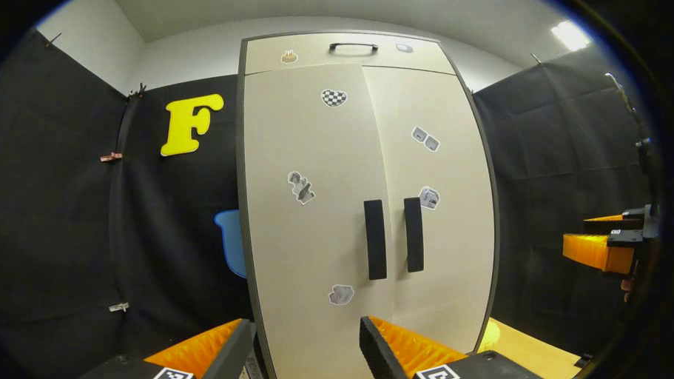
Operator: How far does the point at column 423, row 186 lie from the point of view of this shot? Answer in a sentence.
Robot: Measured from the camera, the point at column 423, row 186 is 43.8 cm away.
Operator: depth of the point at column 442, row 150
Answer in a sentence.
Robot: Along the camera's viewing axis, the point at column 442, row 150 is 45.9 cm out.
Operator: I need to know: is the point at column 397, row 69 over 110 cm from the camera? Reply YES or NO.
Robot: NO.
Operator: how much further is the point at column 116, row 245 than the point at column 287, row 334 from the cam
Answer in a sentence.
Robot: Compared with the point at column 287, row 334, the point at column 116, row 245 is farther from the lens by 21.9 cm.
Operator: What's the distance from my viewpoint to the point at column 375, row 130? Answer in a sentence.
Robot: The point at column 375, row 130 lies at roughly 41.7 cm from the camera.
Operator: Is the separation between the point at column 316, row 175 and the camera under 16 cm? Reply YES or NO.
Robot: NO.
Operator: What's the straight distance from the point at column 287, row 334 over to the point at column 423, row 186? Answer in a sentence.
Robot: From the point at column 287, row 334 to the point at column 423, row 186 it is 41.6 cm.
